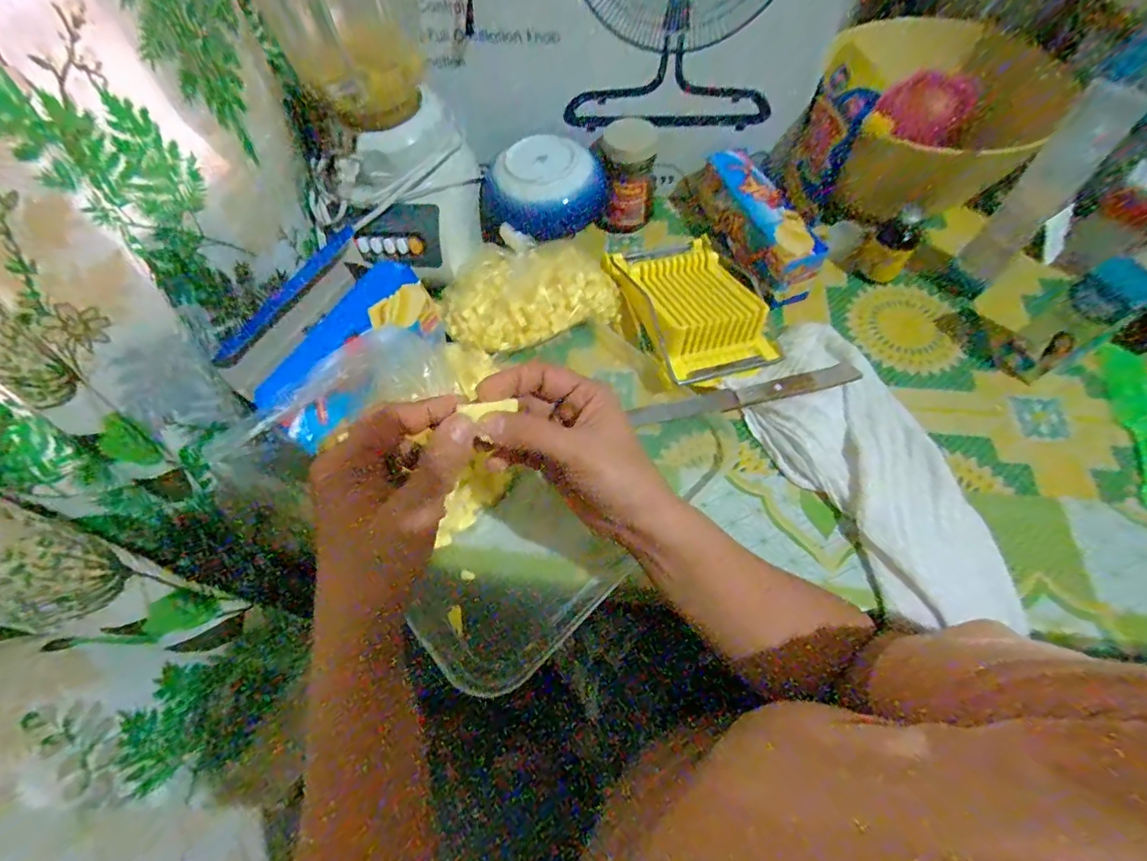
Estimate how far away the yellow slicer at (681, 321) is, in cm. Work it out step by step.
Edges: (603, 256), (780, 358)
True span ≈ 20.8 cm
Span in the image = √((780 − 603)² + (358 − 256)²) = 204 px
Focal length ≈ 500 px
Depth = focal length × true span ÷ span in the image = 500 × 20.8 ÷ 204 = 51.0 cm
